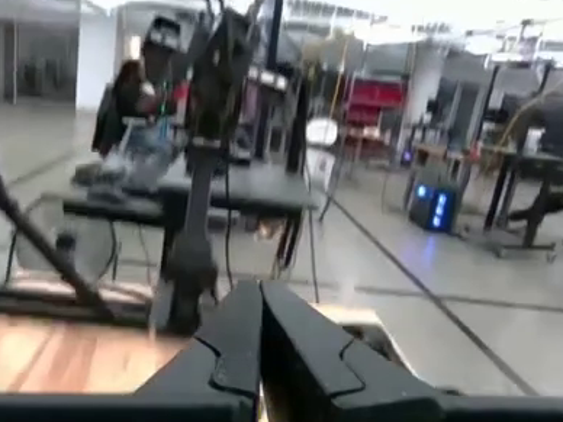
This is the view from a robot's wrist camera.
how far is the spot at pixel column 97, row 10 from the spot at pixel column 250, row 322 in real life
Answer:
17.8 ft
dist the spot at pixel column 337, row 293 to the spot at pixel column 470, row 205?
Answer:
9.5 ft
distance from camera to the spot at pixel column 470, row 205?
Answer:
18.1 ft
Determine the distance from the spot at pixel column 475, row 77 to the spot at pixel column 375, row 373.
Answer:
18.8 ft
